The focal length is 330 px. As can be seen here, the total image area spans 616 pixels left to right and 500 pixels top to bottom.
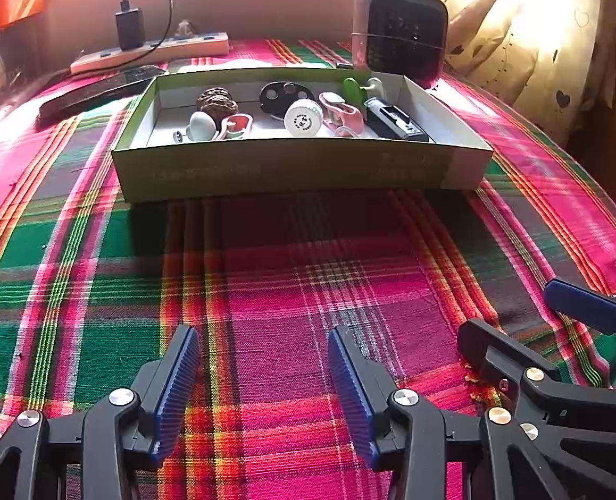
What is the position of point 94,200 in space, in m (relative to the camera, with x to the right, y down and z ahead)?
(-0.131, -0.032, 0.171)

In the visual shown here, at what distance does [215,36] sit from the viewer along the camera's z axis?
0.41m

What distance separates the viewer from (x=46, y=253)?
13.9 centimetres

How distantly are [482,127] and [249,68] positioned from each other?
0.26 metres

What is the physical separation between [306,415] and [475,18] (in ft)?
2.34

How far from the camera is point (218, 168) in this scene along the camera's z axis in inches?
6.30

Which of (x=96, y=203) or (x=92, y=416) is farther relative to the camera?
(x=96, y=203)

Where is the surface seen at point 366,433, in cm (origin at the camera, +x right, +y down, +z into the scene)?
(1.6, 4.5, 7.0)

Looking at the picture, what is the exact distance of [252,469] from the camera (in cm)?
9.1

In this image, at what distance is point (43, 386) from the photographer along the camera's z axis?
93 mm

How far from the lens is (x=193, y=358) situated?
10.7cm

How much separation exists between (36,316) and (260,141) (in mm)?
142

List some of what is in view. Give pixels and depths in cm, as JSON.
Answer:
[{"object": "black block", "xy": [398, 121], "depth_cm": 23.5}, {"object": "dark-faced heater", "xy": [404, 30], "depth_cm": 30.7}, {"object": "shallow green box", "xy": [294, 167], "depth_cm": 17.1}, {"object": "white round cap", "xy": [302, 117], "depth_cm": 22.0}, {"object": "power strip", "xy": [160, 54], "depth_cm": 38.6}, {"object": "black charger", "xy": [131, 27], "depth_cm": 35.6}]

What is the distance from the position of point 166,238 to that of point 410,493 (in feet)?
0.50

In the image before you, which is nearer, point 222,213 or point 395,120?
point 222,213

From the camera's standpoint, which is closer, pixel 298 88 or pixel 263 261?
pixel 263 261

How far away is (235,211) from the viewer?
0.17 meters

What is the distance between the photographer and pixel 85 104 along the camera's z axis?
264mm
